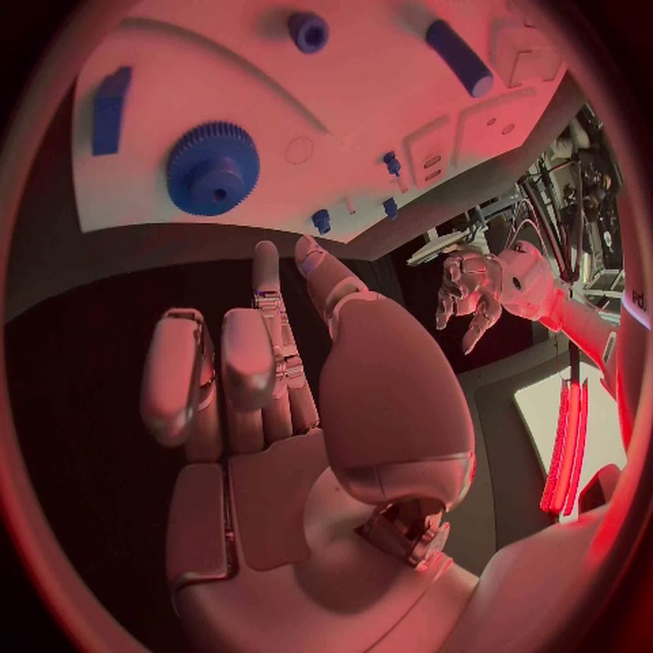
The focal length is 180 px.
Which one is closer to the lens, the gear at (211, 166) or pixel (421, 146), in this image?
gear at (211, 166)
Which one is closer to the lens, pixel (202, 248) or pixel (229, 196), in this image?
pixel (229, 196)
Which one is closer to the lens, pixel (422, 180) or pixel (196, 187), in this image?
pixel (196, 187)
